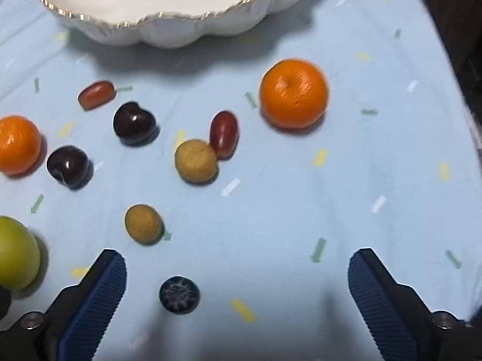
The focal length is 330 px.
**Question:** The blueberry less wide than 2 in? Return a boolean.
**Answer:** true

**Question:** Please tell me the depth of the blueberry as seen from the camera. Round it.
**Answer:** Somewhere near 7 in.

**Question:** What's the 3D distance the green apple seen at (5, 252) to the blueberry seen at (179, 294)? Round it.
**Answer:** 4 in

